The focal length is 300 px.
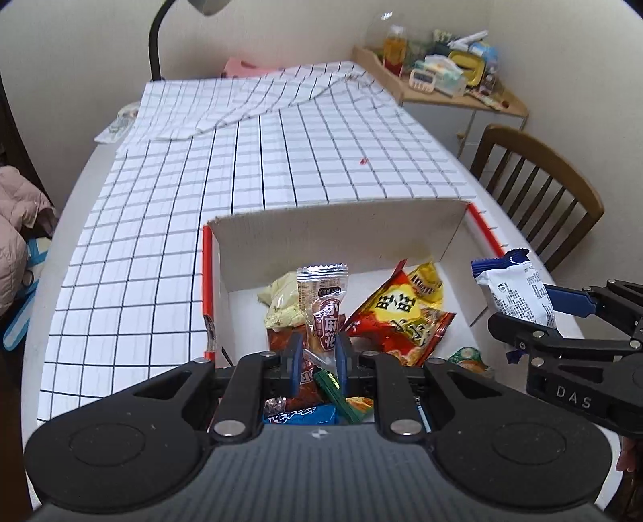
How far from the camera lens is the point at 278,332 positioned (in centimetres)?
27.1

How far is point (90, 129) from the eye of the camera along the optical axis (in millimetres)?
736

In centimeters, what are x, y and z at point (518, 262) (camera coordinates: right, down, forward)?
(15.2, -0.4, 19.2)

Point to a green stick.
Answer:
(336, 392)

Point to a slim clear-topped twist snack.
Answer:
[324,309]

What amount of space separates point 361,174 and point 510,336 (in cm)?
39.4

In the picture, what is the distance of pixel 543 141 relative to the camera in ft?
2.649

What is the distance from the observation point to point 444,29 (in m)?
0.795

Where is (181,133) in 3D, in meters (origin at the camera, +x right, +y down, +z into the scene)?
(-0.285, -0.280, 0.540)

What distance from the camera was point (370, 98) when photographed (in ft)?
2.269

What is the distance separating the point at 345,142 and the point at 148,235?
397 mm

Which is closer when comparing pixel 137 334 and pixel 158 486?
pixel 158 486

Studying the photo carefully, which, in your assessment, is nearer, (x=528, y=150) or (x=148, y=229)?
(x=148, y=229)

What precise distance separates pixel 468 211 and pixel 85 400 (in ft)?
1.564

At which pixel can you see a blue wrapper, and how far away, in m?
(302, 416), 0.219 m

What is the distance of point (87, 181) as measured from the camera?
0.457m

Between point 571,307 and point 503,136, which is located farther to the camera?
point 503,136

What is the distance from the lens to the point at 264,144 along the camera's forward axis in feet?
1.752

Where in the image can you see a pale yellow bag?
[281,301]

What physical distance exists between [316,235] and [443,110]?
2.414ft

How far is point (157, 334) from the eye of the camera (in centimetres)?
29.5
